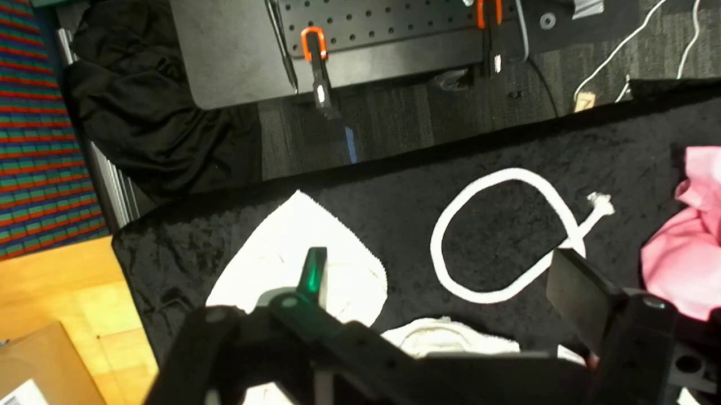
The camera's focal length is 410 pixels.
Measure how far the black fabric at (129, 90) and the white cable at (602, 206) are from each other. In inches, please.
55.4 inches

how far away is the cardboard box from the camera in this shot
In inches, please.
21.9 inches

